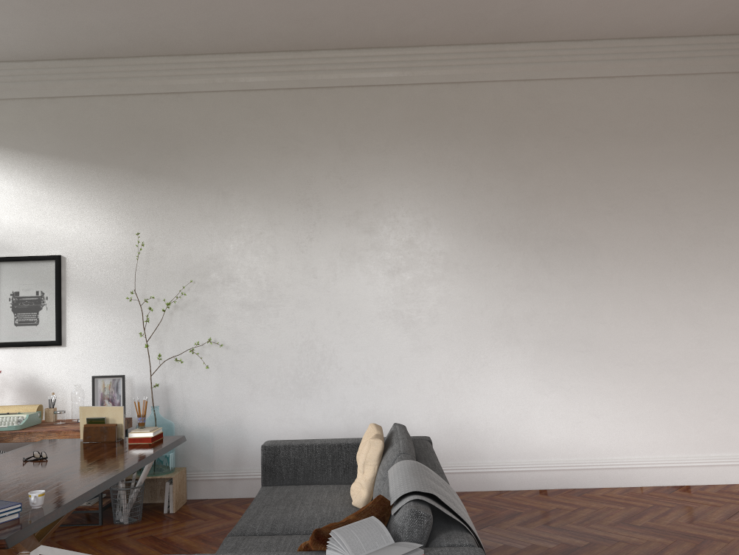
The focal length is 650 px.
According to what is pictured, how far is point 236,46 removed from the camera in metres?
5.86

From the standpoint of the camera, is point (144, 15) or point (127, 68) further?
point (127, 68)

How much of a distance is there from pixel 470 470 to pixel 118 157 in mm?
4233

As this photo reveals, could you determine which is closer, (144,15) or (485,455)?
(144,15)

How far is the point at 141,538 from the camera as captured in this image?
4667mm

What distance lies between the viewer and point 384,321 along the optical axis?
19.2 feet

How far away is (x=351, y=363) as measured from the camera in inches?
229

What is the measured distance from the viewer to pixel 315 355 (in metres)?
5.82

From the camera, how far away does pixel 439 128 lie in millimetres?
5957

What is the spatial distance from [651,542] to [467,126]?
367 centimetres

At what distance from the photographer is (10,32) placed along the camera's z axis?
5.46 m

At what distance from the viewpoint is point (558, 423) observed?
5.75 meters

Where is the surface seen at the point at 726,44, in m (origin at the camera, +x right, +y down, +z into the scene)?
(3.22, -2.10, 5.95)

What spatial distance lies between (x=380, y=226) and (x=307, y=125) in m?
1.14

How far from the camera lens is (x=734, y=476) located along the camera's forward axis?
18.7 ft

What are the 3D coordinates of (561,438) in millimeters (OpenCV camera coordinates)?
(1695, 1422, 5745)

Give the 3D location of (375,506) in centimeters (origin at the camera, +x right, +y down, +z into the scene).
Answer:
(3, 94, 267)

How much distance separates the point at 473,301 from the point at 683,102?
2.62 meters

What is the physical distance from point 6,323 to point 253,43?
3.34 m

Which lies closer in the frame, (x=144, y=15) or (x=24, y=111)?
(x=144, y=15)

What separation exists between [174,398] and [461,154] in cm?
338
